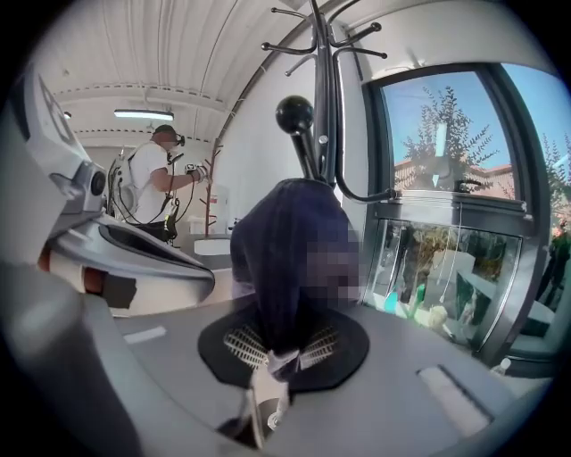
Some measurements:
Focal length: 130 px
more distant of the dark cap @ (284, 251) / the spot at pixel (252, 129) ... spot at pixel (252, 129)
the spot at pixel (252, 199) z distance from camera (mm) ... 984
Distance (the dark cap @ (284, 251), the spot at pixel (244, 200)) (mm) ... 1148
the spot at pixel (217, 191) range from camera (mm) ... 1550
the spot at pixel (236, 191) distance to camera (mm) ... 1310
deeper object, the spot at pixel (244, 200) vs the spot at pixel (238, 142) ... spot at pixel (238, 142)
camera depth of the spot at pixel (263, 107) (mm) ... 998
